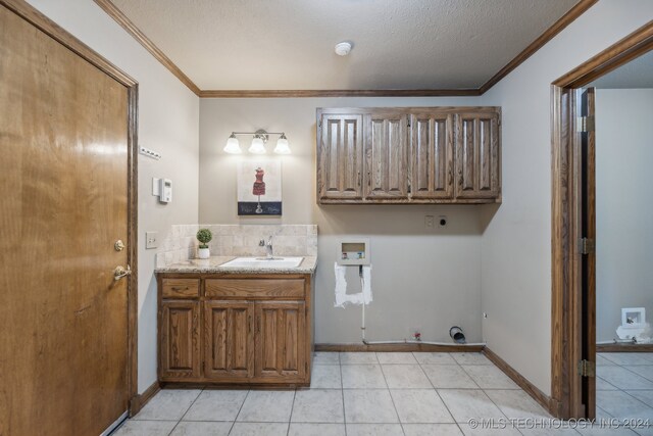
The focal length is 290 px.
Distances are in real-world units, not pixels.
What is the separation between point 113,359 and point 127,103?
1.53 meters

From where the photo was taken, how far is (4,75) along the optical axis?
1.10 metres

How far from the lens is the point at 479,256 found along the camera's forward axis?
270 cm

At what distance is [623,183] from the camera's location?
2580mm

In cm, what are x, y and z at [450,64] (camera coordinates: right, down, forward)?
(96, -119, 224)

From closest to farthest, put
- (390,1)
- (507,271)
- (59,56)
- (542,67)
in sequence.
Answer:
(59,56) < (390,1) < (542,67) < (507,271)

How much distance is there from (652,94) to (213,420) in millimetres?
4332

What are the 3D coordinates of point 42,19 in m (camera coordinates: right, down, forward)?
(-1.21, -0.84, 1.23)

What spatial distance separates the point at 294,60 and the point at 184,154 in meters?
1.19

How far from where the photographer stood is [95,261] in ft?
5.06

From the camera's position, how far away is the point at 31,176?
3.94 ft

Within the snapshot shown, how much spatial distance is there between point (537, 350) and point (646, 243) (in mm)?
1676

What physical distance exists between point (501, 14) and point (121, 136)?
7.71 feet

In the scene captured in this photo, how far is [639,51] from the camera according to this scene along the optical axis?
1.40 metres

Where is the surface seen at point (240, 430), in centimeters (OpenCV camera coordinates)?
(-50, 124, 168)

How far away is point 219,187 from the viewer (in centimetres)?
271

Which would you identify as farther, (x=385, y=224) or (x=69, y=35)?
(x=385, y=224)

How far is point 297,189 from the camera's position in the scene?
2711 millimetres

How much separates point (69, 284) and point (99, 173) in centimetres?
59

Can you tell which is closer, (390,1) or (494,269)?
(390,1)

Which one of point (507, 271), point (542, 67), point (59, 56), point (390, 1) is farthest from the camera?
point (507, 271)

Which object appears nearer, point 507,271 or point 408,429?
point 408,429

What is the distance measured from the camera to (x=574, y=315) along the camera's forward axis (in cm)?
175
